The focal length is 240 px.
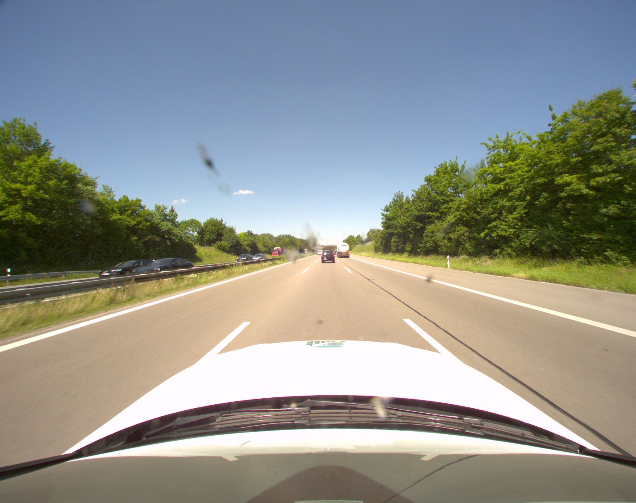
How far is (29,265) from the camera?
77.8ft

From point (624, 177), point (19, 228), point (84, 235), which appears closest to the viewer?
point (624, 177)

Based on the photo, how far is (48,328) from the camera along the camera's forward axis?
5.02 metres

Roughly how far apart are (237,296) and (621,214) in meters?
17.9

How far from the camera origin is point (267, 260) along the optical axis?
2920cm

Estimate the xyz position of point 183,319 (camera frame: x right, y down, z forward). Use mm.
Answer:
(-3205, 1587, 5503)

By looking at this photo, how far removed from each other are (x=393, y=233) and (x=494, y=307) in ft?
151

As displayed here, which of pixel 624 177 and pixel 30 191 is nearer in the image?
pixel 624 177

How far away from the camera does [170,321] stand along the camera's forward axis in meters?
5.42

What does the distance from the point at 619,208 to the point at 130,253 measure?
4925cm

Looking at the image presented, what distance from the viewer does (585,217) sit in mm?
13049

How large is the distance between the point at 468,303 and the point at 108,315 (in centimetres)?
955

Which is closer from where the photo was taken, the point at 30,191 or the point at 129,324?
the point at 129,324

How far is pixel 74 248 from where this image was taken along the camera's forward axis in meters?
27.9

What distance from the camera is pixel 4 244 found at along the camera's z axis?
72.4 ft

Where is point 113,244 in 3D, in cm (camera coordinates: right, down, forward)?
(-2907, -84, 3319)

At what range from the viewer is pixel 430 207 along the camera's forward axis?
33.2m

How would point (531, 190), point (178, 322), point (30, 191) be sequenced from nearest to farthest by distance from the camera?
1. point (178, 322)
2. point (531, 190)
3. point (30, 191)

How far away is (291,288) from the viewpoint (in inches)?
395

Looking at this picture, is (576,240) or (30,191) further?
(30,191)

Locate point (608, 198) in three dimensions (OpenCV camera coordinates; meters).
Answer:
(14.34, -2.54, 11.94)

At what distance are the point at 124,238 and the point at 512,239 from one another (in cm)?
4705

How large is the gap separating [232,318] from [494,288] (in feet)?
30.3
